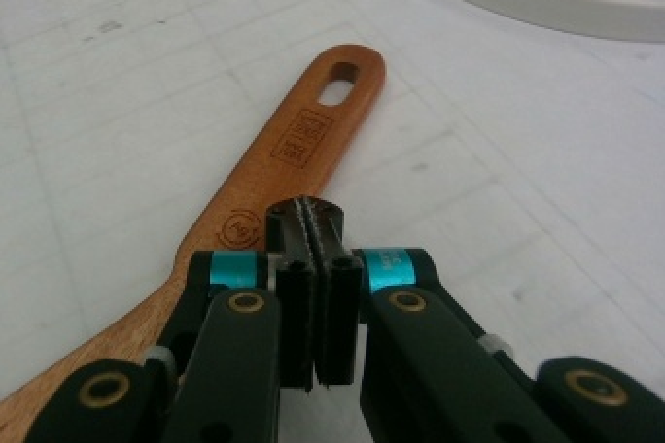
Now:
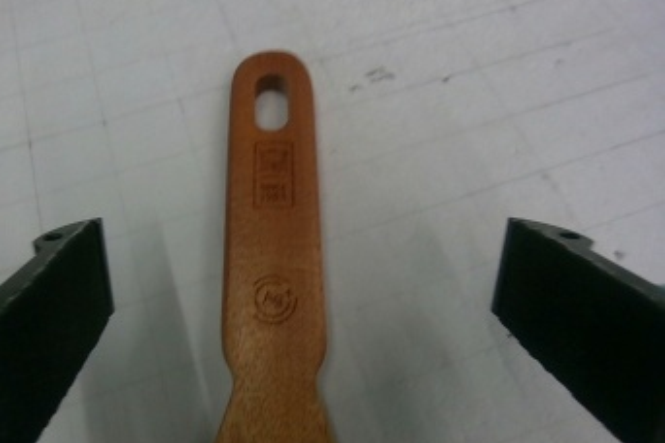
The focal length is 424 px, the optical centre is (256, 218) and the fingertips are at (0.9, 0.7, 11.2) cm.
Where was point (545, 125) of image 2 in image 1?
[237, 39]
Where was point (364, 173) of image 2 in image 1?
[85, 96]
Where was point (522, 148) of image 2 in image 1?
[215, 57]
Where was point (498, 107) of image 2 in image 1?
[201, 33]
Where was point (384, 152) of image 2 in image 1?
[103, 78]
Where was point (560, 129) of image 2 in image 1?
[249, 40]
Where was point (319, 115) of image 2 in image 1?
[58, 61]
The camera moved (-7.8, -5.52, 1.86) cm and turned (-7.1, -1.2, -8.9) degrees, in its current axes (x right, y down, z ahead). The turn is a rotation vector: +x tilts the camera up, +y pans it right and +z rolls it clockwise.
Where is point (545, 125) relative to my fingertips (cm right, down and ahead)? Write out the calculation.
Match in image 1: (237, 39)
Lens distortion: small
Without the rotation = (237, 39) rotated by (7.1, 1.2, 8.9) degrees = (279, -27)
Parallax in x = 279 − 545 = -266 px
Pixels from centre = 279 − 256 = 23 px
Depth = (focal length × move right − pixels from centre × move ahead) ÷ parallax = (424 × (-7.8) − 23 × 1.86) ÷ (-266) = (-3307.2 − 42.78) ÷ (-266) = -3349.98 ÷ (-266) = 12.6 cm
Right of the camera = (x − centre x) × depth ÷ focal length = (545 − 256) × 12.6 ÷ 424 = 8.6 cm
Down from the camera = (y − centre y) × depth ÷ focal length = (125 − 218) × 12.6 ÷ 424 = -2.8 cm
From the fingertips = (right, down, depth) − fingertips = (8.6, -2.8, 12.6) − (0.9, 0.7, 11.2) = (7.7, -3.5, 1.4) cm
Between the fingers? no
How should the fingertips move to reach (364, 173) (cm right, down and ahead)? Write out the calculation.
Match in image 1: (85, 96)
Lens distortion: small
Without the rotation = (85, 96) rotated by (7.1, 1.2, 8.9) degrees = (113, 12)
Parallax in x = 113 − 364 = -251 px
Pixels from centre = 113 − 256 = -143 px
Depth = (focal length × move right − pixels from centre × move ahead) ÷ parallax = (424 × (-7.8) − (-143) × 1.86) ÷ (-251) = (-3307.2 − (-265.98)) ÷ (-251) = -3041.22 ÷ (-251) = 12.1 cm
Right of the camera = (x − centre x) × depth ÷ focal length = (364 − 256) × 12.1 ÷ 424 = 3.1 cm
Down from the camera = (y − centre y) × depth ÷ focal length = (173 − 218) × 12.1 ÷ 424 = -1.3 cm
From the fingertips = (right, down, depth) − fingertips = (3.1, -1.3, 12.1) − (0.9, 0.7, 11.2) = (2.2, -2.0, 0.9) cm
Between the fingers? maybe
